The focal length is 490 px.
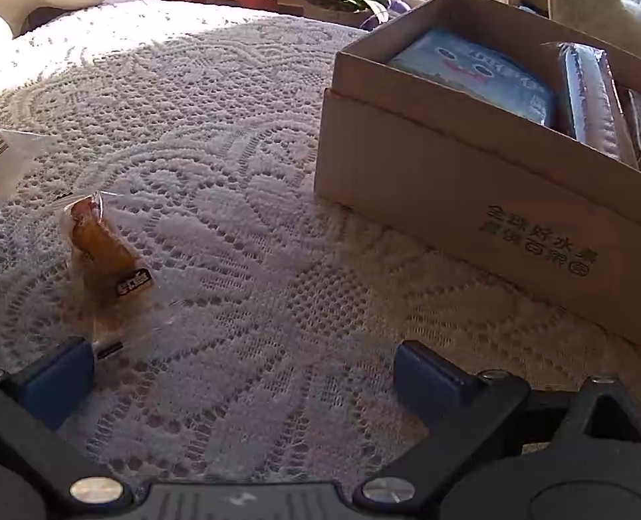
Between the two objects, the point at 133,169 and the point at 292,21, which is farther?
the point at 292,21

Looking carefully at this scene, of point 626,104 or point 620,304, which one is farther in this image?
point 626,104

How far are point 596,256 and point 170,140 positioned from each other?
0.207 m

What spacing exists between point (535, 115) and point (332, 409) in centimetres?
17.6

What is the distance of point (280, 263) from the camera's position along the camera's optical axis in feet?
0.629

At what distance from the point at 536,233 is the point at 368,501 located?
14.7 cm

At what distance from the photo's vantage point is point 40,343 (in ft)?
0.487

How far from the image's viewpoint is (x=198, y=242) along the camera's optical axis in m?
0.193

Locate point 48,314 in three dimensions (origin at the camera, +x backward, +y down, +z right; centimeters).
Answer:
(-15.7, 2.1, -9.6)

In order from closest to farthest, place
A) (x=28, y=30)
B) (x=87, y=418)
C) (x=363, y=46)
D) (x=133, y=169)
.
(x=87, y=418) → (x=363, y=46) → (x=133, y=169) → (x=28, y=30)

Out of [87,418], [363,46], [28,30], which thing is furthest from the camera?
[28,30]

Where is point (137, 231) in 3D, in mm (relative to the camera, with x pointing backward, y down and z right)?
(-193, -11, -75)

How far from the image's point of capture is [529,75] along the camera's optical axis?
0.271m

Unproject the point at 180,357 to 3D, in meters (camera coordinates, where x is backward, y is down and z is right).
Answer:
(-0.155, 0.032, -0.045)

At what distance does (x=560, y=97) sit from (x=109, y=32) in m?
0.342

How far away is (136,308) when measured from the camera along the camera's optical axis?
0.166 meters

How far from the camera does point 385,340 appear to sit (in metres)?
0.172

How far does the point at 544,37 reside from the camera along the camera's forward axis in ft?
0.957

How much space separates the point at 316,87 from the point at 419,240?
0.474 feet

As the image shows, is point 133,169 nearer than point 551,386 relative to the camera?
No

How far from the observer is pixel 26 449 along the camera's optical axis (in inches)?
2.38

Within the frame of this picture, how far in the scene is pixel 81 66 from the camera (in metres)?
0.303
